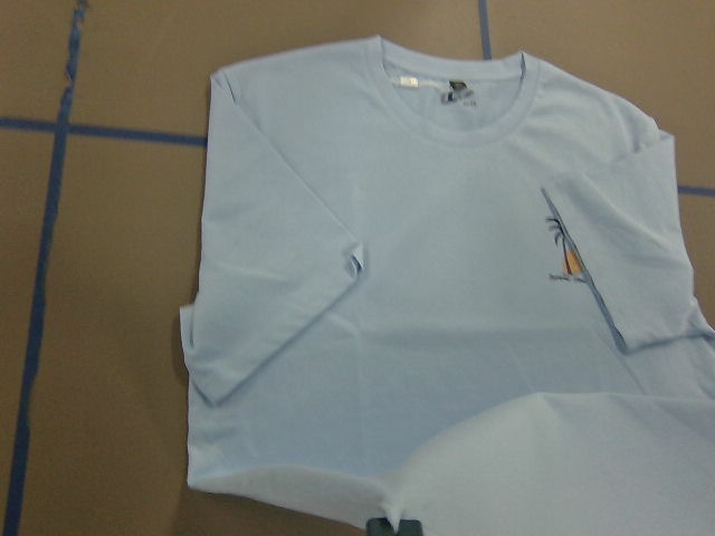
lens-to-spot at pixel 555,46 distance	47 cm
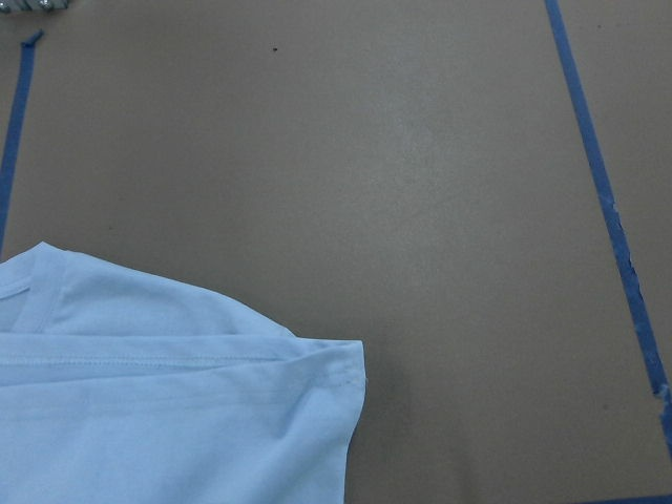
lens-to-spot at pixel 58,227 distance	32 cm
